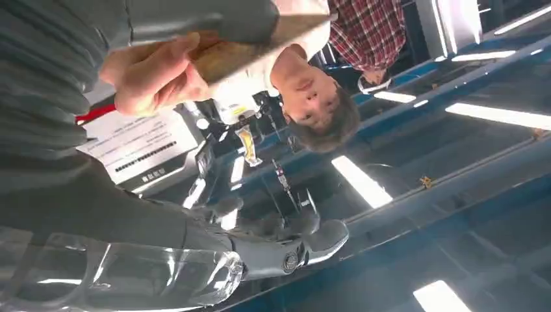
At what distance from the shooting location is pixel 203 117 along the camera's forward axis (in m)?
2.005

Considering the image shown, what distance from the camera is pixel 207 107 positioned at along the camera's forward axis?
79.58 inches

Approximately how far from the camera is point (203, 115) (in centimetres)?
200.4
